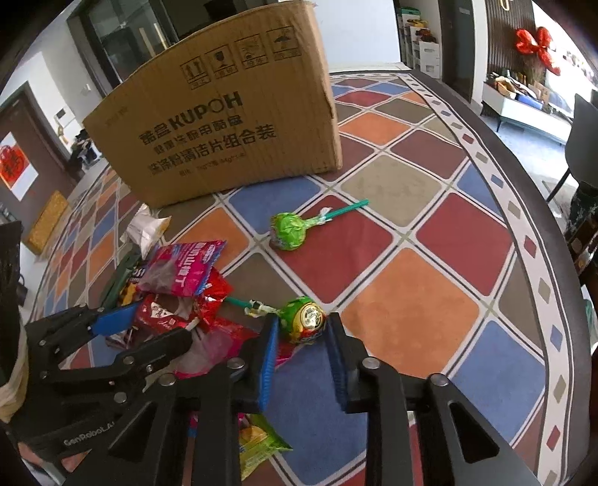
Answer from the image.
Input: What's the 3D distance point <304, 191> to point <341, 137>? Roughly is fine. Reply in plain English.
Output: They're about 9 cm apart.
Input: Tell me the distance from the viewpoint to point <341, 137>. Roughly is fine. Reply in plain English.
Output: The camera is 23 cm from point <341, 137>.
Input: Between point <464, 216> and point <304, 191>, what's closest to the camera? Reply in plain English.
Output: Point <464, 216> is in front.
